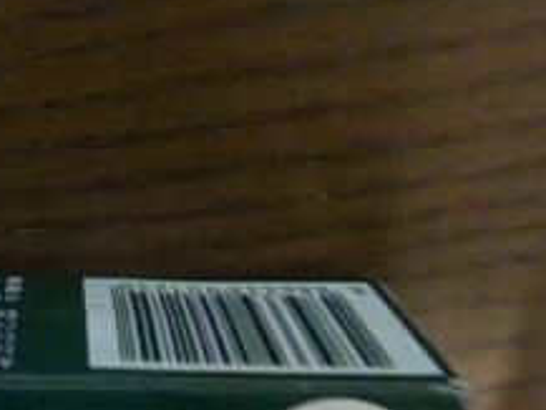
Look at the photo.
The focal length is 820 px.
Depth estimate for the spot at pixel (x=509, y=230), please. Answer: Approximately 3.8 in.
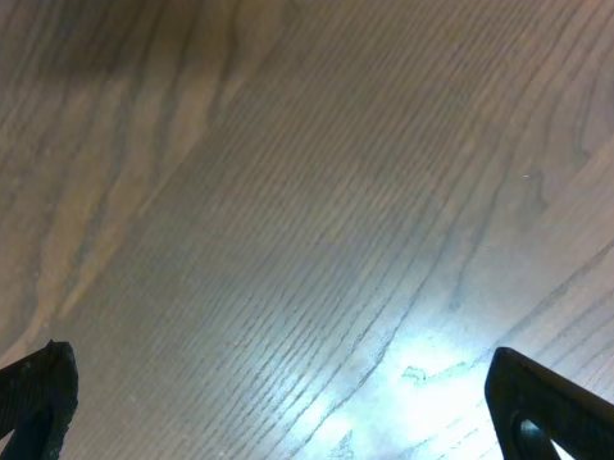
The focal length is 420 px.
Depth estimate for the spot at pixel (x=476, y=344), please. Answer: Approximately 10.3 in.
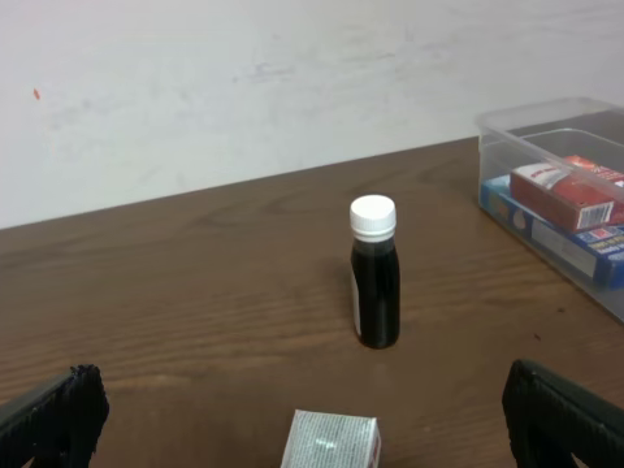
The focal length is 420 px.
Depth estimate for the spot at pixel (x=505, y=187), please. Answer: Approximately 16.9 in.
